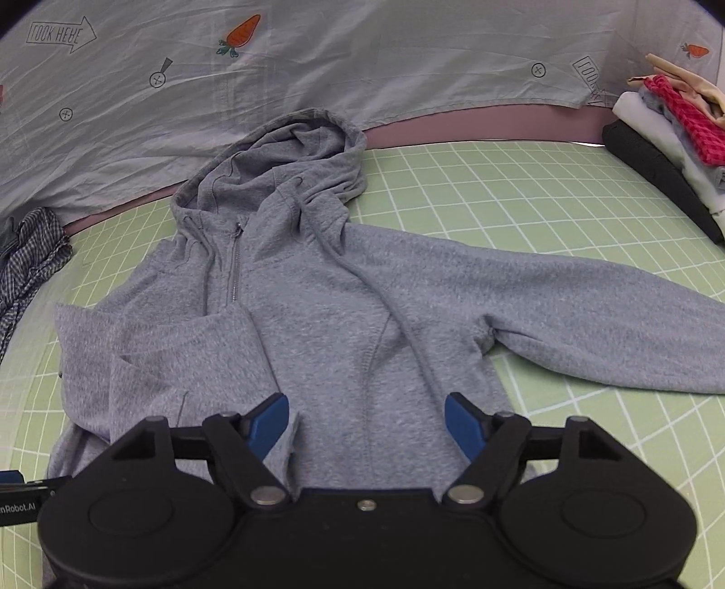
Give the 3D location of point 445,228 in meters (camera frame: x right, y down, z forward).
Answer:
(0.072, -0.083, 0.313)

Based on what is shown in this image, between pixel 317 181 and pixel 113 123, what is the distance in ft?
1.264

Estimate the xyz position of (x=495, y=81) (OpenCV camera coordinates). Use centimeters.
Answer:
(19.3, -35.8, 40.5)

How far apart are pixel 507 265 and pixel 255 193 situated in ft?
0.900

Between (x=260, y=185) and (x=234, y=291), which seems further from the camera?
(x=260, y=185)

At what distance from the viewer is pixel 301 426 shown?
187mm

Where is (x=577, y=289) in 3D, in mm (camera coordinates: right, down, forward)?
(174, -21, 245)

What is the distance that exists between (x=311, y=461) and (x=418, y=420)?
65 millimetres

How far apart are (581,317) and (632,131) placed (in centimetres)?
44.0

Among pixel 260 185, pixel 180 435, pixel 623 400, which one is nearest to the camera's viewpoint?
pixel 180 435

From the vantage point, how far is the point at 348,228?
29.1 cm

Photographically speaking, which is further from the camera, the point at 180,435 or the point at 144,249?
the point at 144,249

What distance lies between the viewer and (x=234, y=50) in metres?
0.313

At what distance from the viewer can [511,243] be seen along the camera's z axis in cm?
29.3

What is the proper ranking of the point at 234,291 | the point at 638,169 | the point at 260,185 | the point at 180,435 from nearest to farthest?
the point at 180,435 < the point at 234,291 < the point at 260,185 < the point at 638,169

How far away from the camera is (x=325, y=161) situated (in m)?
0.338

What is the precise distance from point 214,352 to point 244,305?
0.046 meters

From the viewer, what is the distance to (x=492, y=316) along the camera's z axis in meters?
0.206

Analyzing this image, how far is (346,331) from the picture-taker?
0.221 metres

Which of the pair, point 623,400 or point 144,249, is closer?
point 623,400

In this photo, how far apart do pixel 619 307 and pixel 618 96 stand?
19.91 inches

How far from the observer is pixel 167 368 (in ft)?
0.706

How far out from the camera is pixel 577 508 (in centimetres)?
4.5
